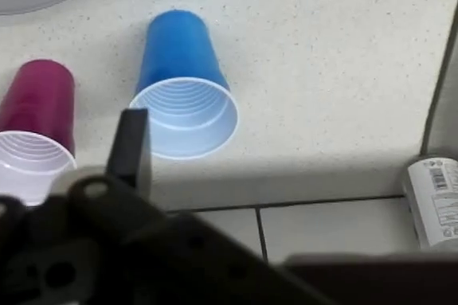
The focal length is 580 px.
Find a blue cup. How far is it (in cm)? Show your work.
Location: (189, 95)
Edge pixels: (151, 22), (203, 156)
Size in the image = sqrt((203 - 151)^2 + (156 - 22)^2) = 144 px
True size: about 12.6 cm
Depth = focal length * true size / size in the image = 580 * 12.6 / 144 = 50.8 cm
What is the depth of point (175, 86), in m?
0.51
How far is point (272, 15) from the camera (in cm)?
53.7
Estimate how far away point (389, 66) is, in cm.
58.0
